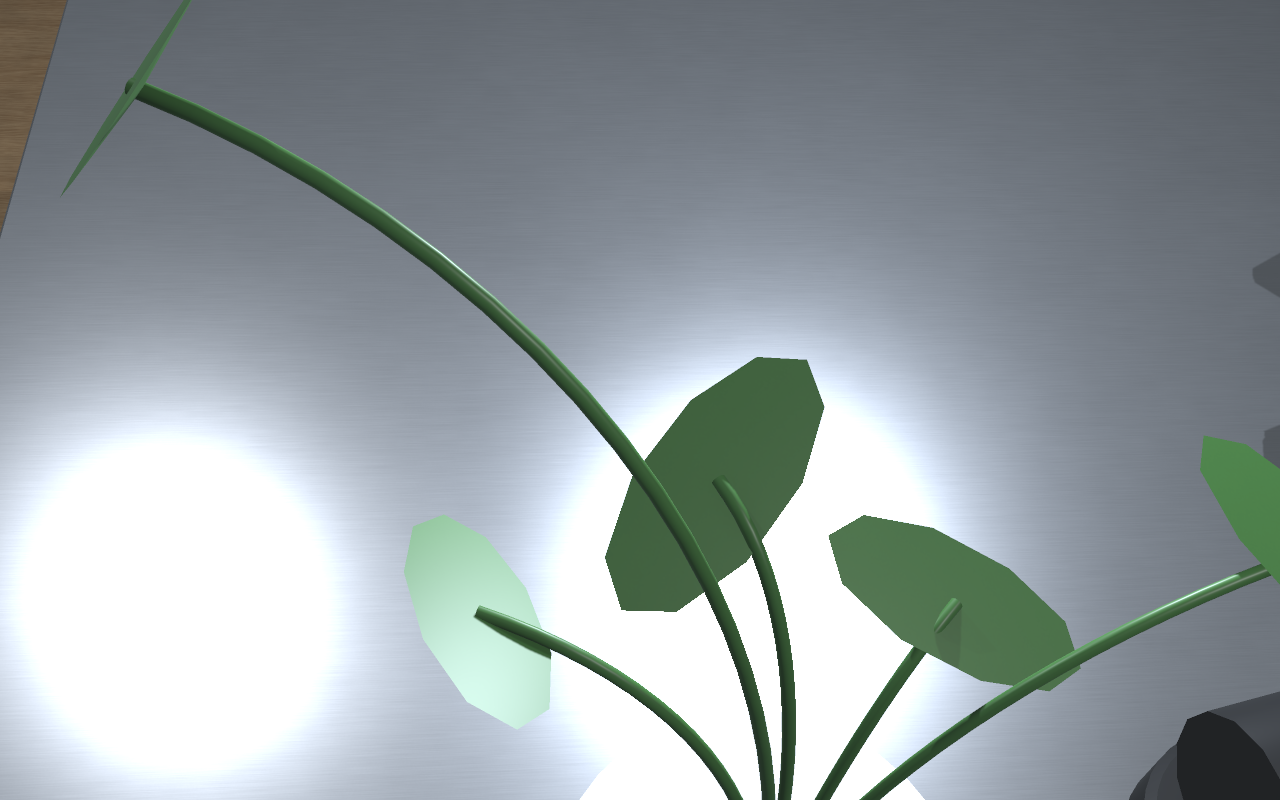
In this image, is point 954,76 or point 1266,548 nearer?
point 1266,548

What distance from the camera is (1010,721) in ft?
2.17

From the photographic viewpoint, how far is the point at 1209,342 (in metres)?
0.82

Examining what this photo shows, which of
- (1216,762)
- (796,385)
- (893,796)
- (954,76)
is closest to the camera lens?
(796,385)

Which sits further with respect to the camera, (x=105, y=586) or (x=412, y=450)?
(x=412, y=450)

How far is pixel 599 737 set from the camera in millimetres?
644

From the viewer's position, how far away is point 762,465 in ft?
1.18

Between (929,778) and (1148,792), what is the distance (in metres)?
0.10

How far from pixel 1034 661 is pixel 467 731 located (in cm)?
32.2

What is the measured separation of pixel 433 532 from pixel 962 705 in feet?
1.20

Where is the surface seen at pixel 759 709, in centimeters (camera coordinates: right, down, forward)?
(3.1, 8.1, 36.2)

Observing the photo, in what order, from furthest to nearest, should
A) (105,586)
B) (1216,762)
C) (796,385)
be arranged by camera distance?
(105,586) → (1216,762) → (796,385)

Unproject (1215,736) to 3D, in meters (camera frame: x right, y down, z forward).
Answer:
(0.228, 0.133, 0.549)

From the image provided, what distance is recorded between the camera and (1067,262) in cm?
85.0

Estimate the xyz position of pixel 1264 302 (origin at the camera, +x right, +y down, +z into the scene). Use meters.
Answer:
(0.379, -0.059, 0.840)

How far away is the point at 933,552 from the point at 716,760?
0.09 metres

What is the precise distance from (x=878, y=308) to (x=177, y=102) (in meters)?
0.59

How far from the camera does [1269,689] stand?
682 mm

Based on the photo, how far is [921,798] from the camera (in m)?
0.50

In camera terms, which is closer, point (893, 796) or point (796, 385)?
point (796, 385)

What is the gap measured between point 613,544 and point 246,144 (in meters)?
0.13

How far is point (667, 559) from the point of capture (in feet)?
1.14

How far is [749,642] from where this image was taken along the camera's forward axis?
67.9 centimetres
